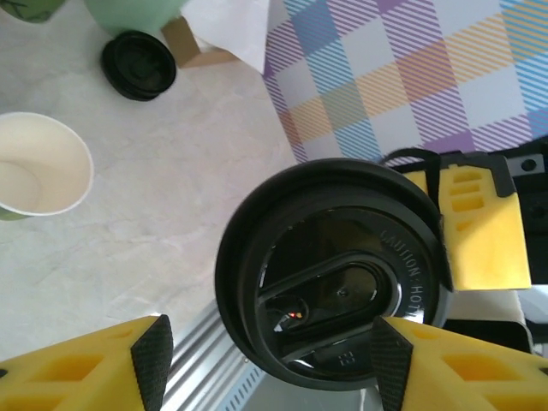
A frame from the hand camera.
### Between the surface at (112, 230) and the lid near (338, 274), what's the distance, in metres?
0.374

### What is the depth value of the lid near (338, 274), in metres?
0.123

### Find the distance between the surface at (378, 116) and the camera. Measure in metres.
0.721

